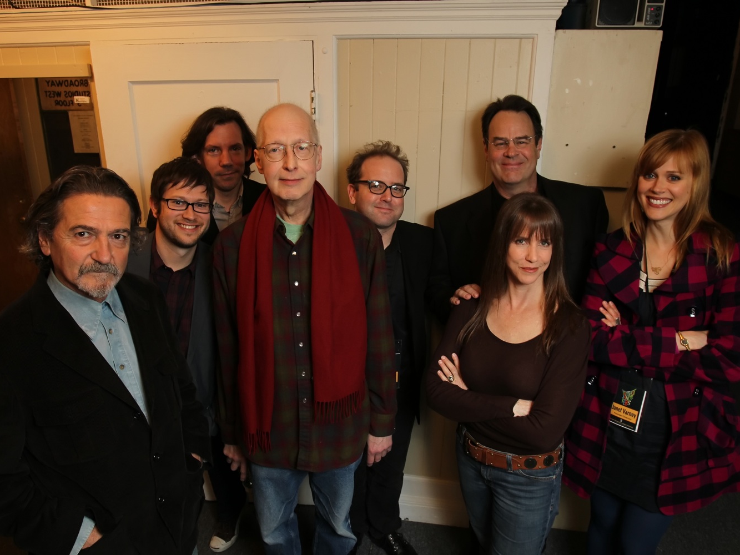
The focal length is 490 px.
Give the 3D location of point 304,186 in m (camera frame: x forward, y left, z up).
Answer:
(1.44, 0.19, 0.27)

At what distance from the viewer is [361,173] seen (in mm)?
1860

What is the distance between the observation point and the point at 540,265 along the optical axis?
1.48 m

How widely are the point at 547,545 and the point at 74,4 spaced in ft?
10.4

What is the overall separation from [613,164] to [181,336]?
1841 millimetres

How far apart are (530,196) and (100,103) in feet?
6.21

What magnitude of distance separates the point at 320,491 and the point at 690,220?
151 cm

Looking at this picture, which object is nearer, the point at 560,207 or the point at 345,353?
the point at 345,353

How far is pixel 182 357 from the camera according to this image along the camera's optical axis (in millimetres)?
1475

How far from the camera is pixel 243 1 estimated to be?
200 cm

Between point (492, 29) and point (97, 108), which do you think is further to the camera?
point (97, 108)

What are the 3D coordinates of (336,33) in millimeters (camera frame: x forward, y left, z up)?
(1998, 140, 998)

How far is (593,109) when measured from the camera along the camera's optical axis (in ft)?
6.58

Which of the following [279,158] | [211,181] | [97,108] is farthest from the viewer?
[97,108]

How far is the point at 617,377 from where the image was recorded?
164 centimetres

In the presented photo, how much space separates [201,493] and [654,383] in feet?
4.85

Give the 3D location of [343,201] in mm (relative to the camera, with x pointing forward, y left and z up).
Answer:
(2234, 123, 347)

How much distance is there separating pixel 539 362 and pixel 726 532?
174cm

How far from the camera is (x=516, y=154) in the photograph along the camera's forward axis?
183cm

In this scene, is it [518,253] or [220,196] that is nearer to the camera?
[518,253]

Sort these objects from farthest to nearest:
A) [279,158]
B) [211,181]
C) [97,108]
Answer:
[97,108] → [211,181] → [279,158]

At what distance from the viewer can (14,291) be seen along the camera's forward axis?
2814 mm

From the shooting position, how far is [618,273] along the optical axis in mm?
1635
